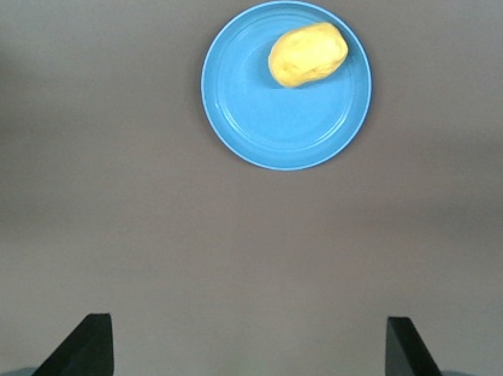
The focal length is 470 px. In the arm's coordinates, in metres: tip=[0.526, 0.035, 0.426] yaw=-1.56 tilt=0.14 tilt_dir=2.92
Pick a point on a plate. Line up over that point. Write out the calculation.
Plate: pixel (270, 115)
Spot straight below the gripper: (282, 122)
Error right in the image ≈ -0.015 m
Error up in the image ≈ 0.008 m
Image right, in the arm's axes = (cos(yaw), sin(yaw)) = (cos(-1.56), sin(-1.56)) = (0.011, -1.000)
Image up, in the arm's axes = (-sin(yaw), cos(yaw)) = (1.000, 0.011)
Move = error right × image right + error up × image up = -0.015 × (0.011, -1.000) + 0.008 × (1.000, 0.011) = (0.008, 0.015) m
Target = tip + move = (0.526, 0.035) + (0.008, 0.015) = (0.534, 0.050) m
Length of the move = √(0.008² + 0.015²) = 0.017 m
Already lined up (within 0.02 m)? 0.017 < 0.02, so yes
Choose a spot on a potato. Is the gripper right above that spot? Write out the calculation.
Potato: pixel (307, 53)
Spot straight below the gripper: (282, 122)
Error right in the image ≈ 0.029 m
Error up in the image ≈ 0.084 m
Image right, in the arm's axes = (cos(yaw), sin(yaw)) = (cos(-1.56), sin(-1.56)) = (0.011, -1.000)
Image up, in the arm's axes = (-sin(yaw), cos(yaw)) = (1.000, 0.011)
Move = error right × image right + error up × image up = 0.029 × (0.011, -1.000) + 0.084 × (1.000, 0.011) = (0.084, -0.028) m
Target = tip + move = (0.526, 0.035) + (0.084, -0.028) = (0.610, 0.007) m
Length of the move = √(0.084² + (-0.028)²) = 0.089 m
Lined up (within 0.02 m)? 0.089 ≥ 0.02, so no
